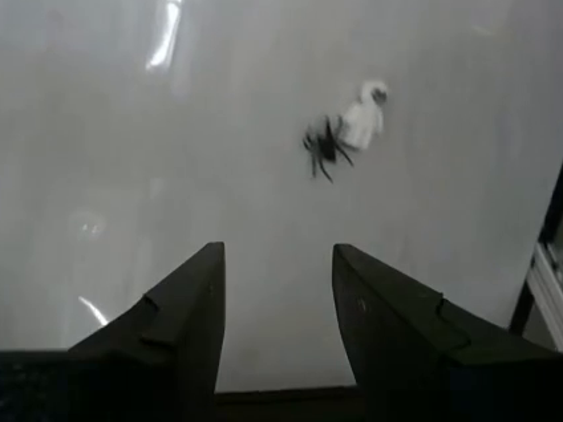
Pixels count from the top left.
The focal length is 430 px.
gripper advance needed to reach the black spider near (x=321, y=147) - 12.3 centimetres
hand lateral shift for the black spider near (x=321, y=147) - 3.2 centimetres right
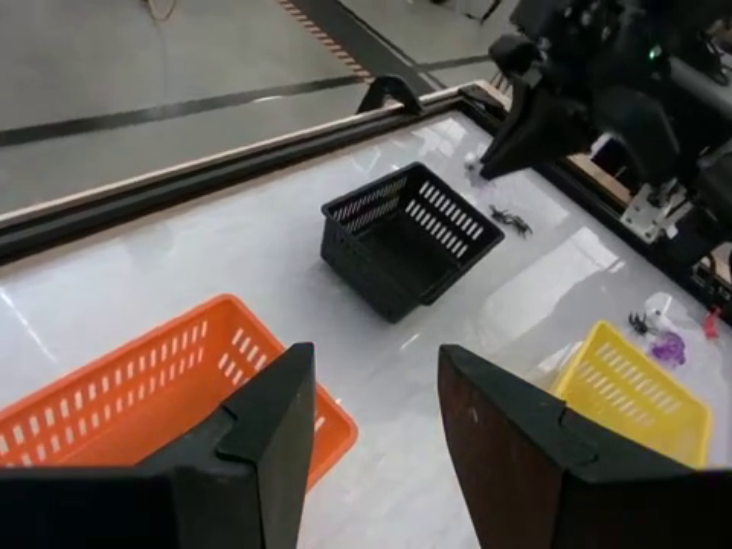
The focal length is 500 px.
gripper advance needed to reach the orange basket near (x=147, y=400) - 14.6 centimetres
hand lateral shift for the orange basket near (x=147, y=400) - 11.8 centimetres left
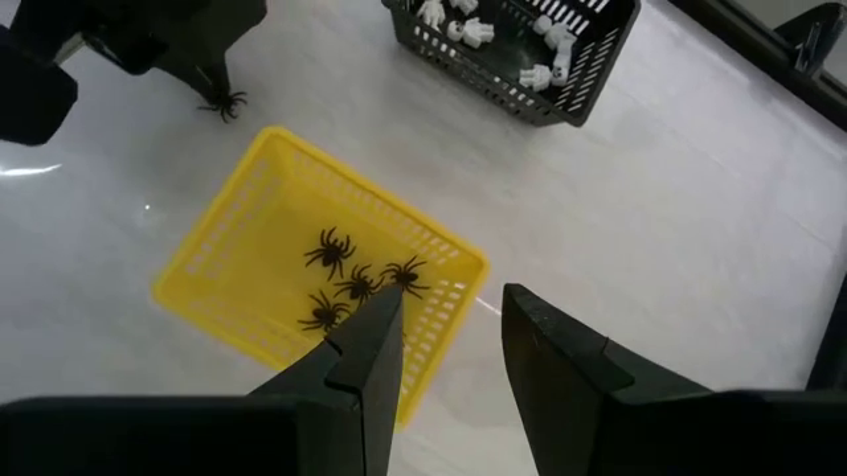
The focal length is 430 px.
gripper advance needed to reach the black basket near (x=581, y=73) - 24.8 centimetres
hand lateral shift for the slotted yellow basket near (x=238, y=286) - 12.8 centimetres left
